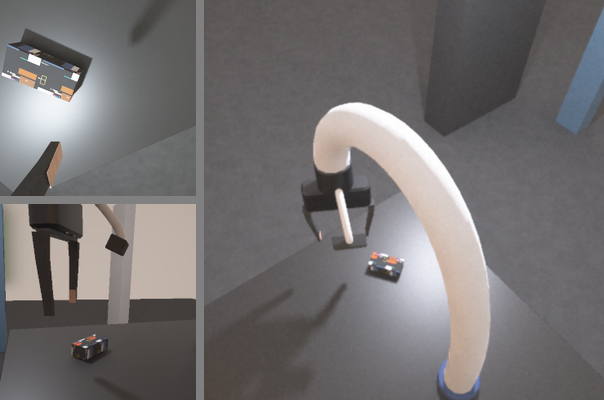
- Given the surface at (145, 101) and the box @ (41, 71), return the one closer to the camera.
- the box @ (41, 71)
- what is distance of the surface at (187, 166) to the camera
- 103.5 cm
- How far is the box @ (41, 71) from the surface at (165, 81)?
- 15.4 cm
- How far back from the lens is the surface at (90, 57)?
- 20.7 cm
